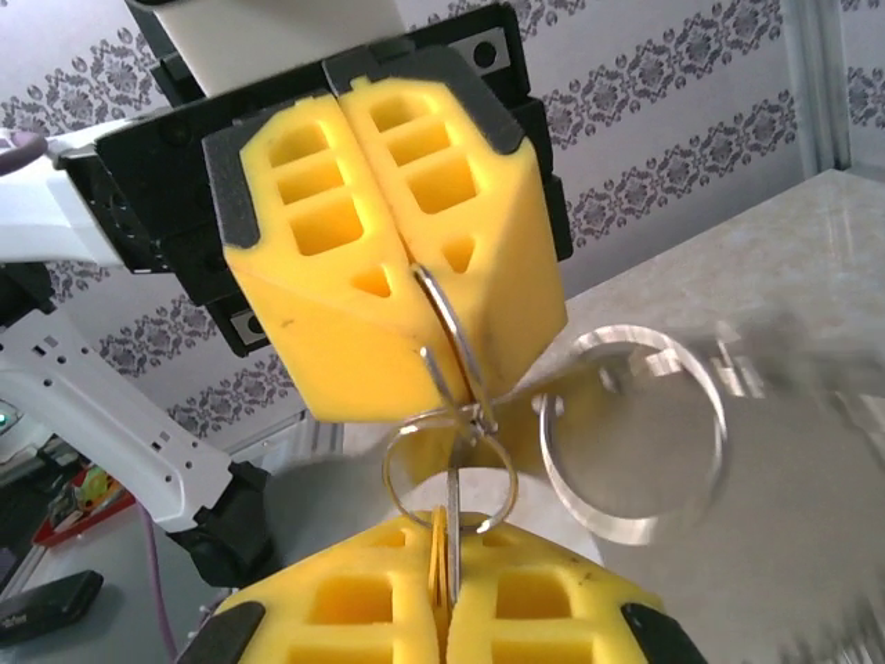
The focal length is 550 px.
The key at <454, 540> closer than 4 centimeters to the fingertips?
yes
